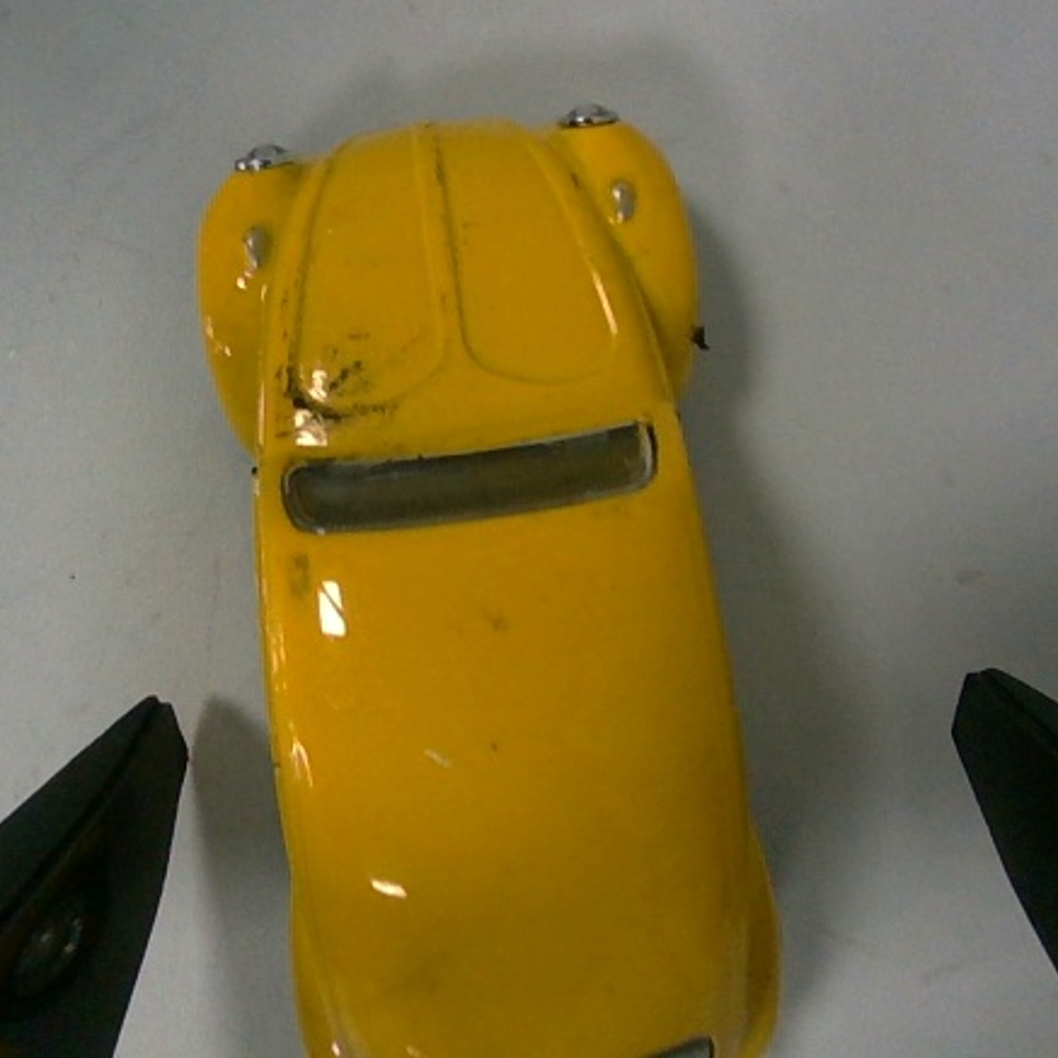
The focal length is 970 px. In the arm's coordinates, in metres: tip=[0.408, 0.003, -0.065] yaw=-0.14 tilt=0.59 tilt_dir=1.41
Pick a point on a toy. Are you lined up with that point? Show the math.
Toy: pixel (485, 625)
Spot straight below the gripper: (524, 704)
Error right in the image ≈ -0.005 m
Error up in the image ≈ 0.009 m
Image right, in the arm's axes = (cos(yaw), sin(yaw)) = (cos(-0.14), sin(-0.14)) = (0.990, -0.140)
Image up, in the arm's axes = (-sin(yaw), cos(yaw)) = (0.140, 0.990)
Move = error right × image right + error up × image up = -0.005 × (0.990, -0.140) + 0.009 × (0.140, 0.990) = (-0.004, 0.010) m
Goal = tip + move = (0.408, 0.003) + (-0.004, 0.010) = (0.404, 0.013) m
Length of the move = √((-0.004)² + 0.010²) = 0.011 m
Lined up (within 0.02 m)? 0.011 < 0.02, so yes
